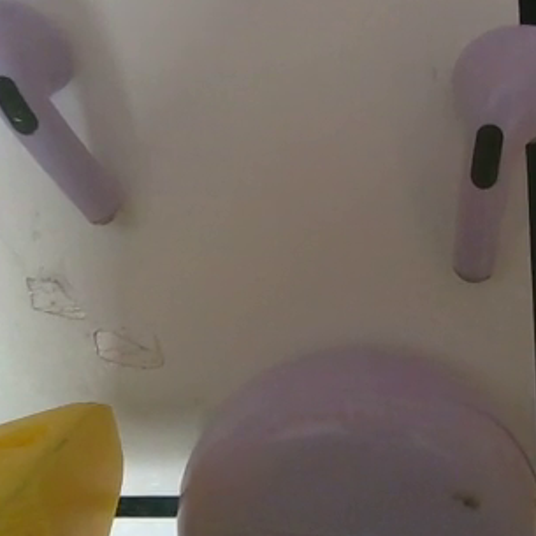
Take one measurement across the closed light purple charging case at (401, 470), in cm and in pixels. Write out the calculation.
True size ≈ 4.8 cm
Endpoints: (185, 470), (533, 470)
Size in pixels = 533 − 185 = 348 px
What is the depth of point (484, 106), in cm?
8.0
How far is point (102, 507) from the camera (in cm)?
8.8
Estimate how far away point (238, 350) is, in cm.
10.3
